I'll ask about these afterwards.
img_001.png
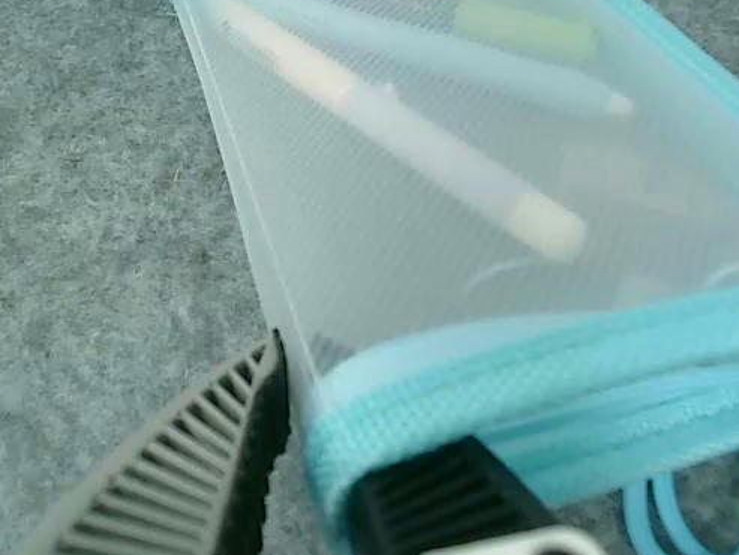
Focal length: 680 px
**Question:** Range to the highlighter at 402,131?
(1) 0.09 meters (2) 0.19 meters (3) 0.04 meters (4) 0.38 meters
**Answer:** 2

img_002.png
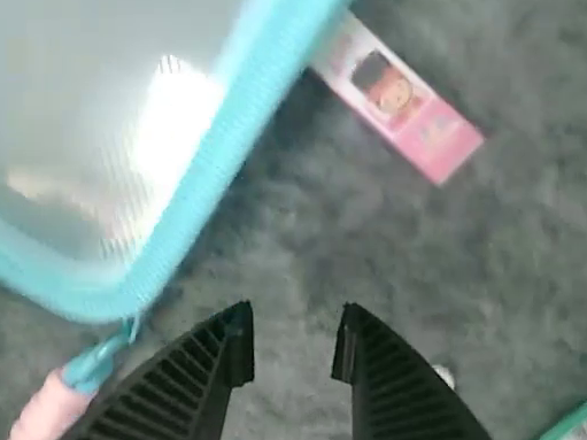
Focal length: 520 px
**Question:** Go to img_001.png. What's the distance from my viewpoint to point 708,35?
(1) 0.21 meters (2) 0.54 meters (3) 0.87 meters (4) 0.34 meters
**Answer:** 1

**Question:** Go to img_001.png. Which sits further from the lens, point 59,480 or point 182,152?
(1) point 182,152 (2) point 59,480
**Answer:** 1

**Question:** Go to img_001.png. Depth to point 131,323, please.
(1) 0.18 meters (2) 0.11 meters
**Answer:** 1

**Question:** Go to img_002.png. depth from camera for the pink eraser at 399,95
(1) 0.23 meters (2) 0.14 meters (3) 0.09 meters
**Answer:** 2

